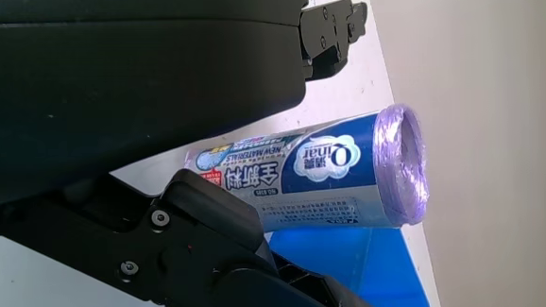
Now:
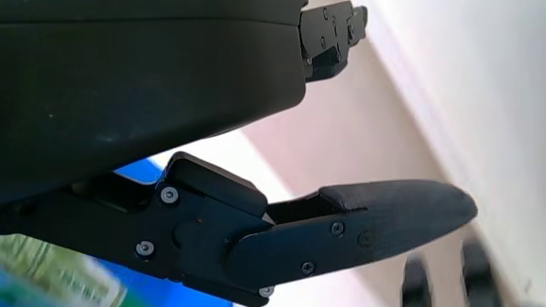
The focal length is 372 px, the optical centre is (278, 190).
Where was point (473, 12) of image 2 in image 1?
out of view
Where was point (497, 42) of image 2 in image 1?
out of view
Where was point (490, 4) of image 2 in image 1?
out of view
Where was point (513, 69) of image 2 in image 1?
out of view
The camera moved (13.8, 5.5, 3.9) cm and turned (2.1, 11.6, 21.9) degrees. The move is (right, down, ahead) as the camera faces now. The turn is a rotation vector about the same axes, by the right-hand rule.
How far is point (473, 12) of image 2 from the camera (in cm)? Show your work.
In image 1: out of view, so can't triangulate
Depth ≈ 61.6 cm
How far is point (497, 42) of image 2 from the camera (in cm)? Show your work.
In image 1: out of view, so can't triangulate
Depth ≈ 64.5 cm
